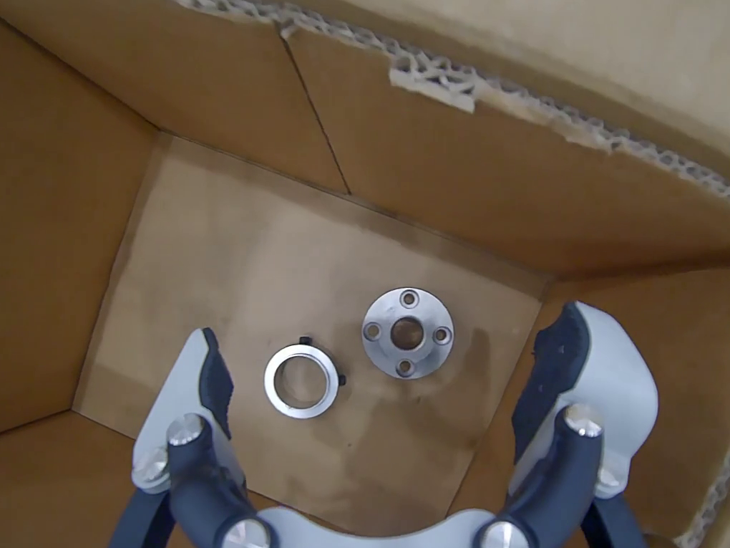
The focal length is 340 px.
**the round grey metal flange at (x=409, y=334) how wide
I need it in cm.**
5.4cm.

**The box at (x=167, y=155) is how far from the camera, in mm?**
230mm.

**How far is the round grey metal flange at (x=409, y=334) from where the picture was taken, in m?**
0.209m.

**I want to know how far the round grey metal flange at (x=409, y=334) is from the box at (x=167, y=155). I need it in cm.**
20.7cm.

